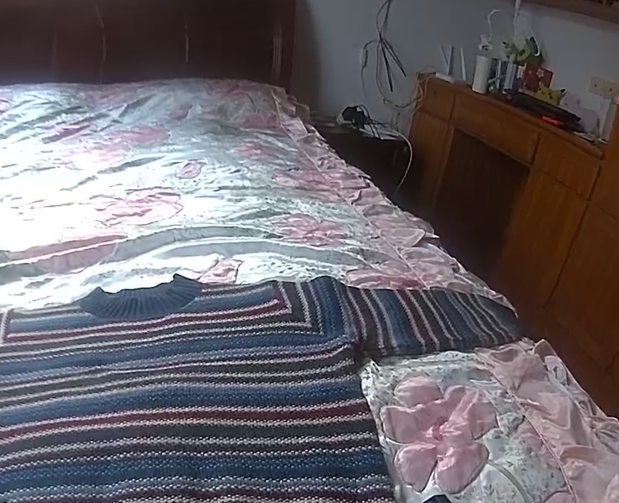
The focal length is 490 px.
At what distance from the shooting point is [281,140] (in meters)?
1.507

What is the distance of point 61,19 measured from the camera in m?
1.664

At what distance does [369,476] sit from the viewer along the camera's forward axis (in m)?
0.442

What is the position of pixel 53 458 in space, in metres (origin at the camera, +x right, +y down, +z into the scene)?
(-0.253, 0.200, 0.405)

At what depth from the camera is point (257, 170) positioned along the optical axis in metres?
1.226

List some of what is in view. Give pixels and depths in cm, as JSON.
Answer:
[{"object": "pink floral satin bed", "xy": [76, 179], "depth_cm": 110.6}]

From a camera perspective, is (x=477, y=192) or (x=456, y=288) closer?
(x=456, y=288)

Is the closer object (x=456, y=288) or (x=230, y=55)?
(x=456, y=288)

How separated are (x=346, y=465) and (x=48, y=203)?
2.896 feet

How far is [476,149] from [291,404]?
6.612ft

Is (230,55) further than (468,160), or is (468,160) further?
(468,160)

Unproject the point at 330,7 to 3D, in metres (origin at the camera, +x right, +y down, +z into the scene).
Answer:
(0.149, -1.177, 2.144)

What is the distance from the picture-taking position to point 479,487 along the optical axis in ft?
1.520

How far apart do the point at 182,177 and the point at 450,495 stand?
938 mm

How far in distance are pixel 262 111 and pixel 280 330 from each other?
1225mm

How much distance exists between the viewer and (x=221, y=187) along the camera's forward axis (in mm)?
1106

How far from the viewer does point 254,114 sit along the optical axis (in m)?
1.679

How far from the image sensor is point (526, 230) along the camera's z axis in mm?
1837
